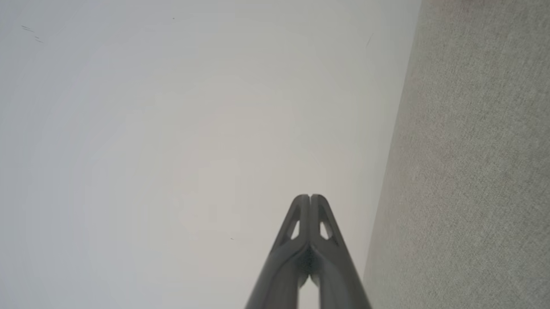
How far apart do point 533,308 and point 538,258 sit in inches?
1.10

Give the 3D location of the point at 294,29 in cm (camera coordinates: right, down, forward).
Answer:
(3.2, -20.3, 47.3)

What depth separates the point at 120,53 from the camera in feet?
1.582

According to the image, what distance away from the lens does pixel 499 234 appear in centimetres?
15.1

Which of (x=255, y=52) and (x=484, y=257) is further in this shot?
(x=255, y=52)

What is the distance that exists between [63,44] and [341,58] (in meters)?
0.443

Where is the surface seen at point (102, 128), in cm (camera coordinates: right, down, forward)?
(-29.8, -4.4, 52.4)

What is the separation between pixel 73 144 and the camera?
0.531 m

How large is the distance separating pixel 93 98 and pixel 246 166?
27.6 cm

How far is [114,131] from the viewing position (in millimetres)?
526

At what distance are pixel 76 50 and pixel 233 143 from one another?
28.0cm

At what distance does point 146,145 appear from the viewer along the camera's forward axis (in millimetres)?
532

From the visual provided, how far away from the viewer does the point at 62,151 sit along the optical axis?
53.5 cm

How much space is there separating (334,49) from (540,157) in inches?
15.76

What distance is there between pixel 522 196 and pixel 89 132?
1.976 feet

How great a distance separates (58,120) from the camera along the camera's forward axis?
1.700 feet

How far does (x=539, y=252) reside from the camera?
4.80 inches

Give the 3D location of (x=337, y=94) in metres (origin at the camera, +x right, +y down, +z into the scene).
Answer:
(0.112, -0.108, 0.502)

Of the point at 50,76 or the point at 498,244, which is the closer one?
the point at 498,244

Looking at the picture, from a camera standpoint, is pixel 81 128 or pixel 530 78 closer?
pixel 530 78

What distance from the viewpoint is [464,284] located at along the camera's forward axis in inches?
7.00
